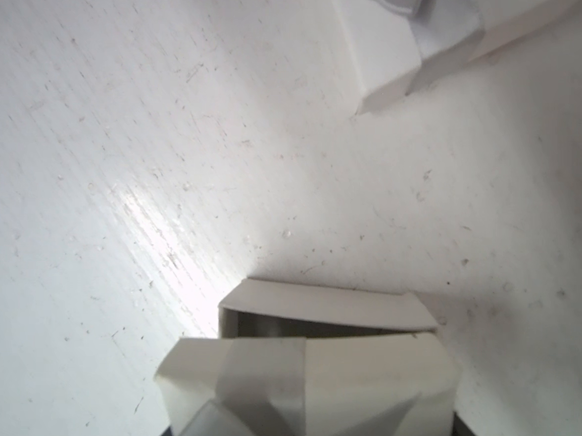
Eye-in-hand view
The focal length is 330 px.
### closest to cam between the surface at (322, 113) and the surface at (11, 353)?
When the surface at (322, 113) and the surface at (11, 353) are compared by distance to the camera, the closer is the surface at (322, 113).

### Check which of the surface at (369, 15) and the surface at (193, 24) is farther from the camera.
Between the surface at (369, 15) and the surface at (193, 24), the more distant from the lens is the surface at (193, 24).

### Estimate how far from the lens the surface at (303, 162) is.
The range from the camera to the surface at (303, 162) is 13.5 cm.

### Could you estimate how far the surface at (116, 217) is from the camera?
Looking through the camera, the surface at (116, 217) is about 14.7 cm away.

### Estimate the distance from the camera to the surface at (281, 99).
Looking through the camera, the surface at (281, 99) is about 13.5 cm away.

